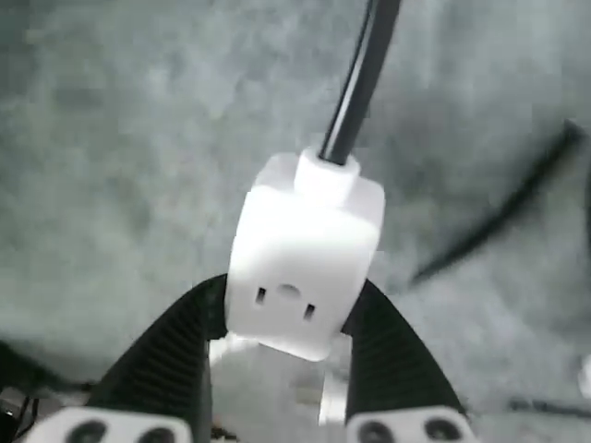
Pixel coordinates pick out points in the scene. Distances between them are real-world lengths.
line length point (x=487, y=122) to point (x=150, y=280):
5.1 in.
camera depth of point (x=543, y=374):
6.8 in.
point (x=155, y=377) depth from viewpoint:
3.3 in.
shallower of point (x=511, y=126) and point (x=150, y=280):
Point (x=511, y=126).
point-to-point distance point (x=181, y=34)–point (x=155, y=377):
3.3 in.
point (x=487, y=122) z distance from camera:
4.5 in.
sensor-to-point (x=181, y=34) distance:
4.3 in.
